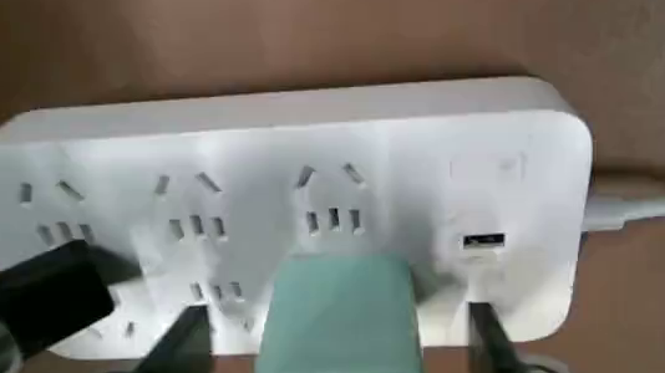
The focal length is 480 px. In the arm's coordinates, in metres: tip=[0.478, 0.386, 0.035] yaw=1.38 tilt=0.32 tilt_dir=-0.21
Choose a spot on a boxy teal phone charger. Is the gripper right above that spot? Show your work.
Boxy teal phone charger: at (336, 346)
Going straight down, the gripper lands at: (348, 254)
Offset right in the picture ≈ 0.001 m
Offset up in the picture ≈ 0.022 m, ignoring height (the point only appears below the landing spot because of the viewpoint)
Picture right, in the arm's axes = (cos(yaw), sin(yaw)) = (cos(1.38), sin(1.38)) = (0.190, 0.982)
Picture up, in the arm's axes = (-sin(yaw), cos(yaw)) = (-0.982, 0.190)
Move = offset right × picture right + offset up × picture up = 0.001 × (0.190, 0.982) + 0.022 × (-0.982, 0.190) = (-0.021, 0.005) m
Target = tip + move = (0.478, 0.386) + (-0.021, 0.005) = (0.457, 0.391) m
Length of the move = √((-0.021)² + 0.005²) = 0.022 m
Lined up (within 0.02 m)? 0.022 ≥ 0.02, so no
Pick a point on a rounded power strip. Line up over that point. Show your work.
Rounded power strip: at (280, 203)
Going straight down, the gripper lands at: (348, 254)
Offset right in the picture ≈ -0.016 m
Offset up in the picture ≈ 0.042 m
Picture right, in the arm's axes = (cos(yaw), sin(yaw)) = (cos(1.38), sin(1.38)) = (0.190, 0.982)
Picture up, in the arm's axes = (-sin(yaw), cos(yaw)) = (-0.982, 0.190)
Move = offset right × picture right + offset up × picture up = -0.016 × (0.190, 0.982) + 0.042 × (-0.982, 0.190) = (-0.044, -0.008) m
Target = tip + move = (0.478, 0.386) + (-0.044, -0.008) = (0.434, 0.378) m
Length of the move = √((-0.044)² + (-0.008)²) = 0.045 m
Lined up to begin with (within 0.02 m)? 0.045 ≥ 0.02, so no
